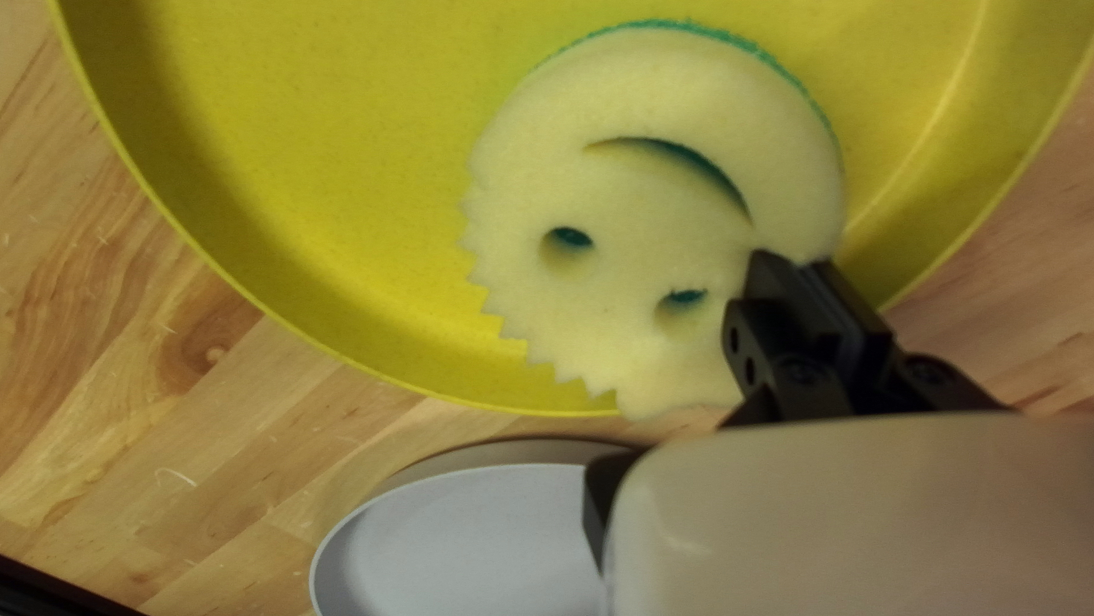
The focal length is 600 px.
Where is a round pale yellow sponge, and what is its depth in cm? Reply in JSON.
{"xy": [639, 205], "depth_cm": 14.5}
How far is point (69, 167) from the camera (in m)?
0.197
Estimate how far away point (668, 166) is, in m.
0.141
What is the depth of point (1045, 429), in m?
0.076
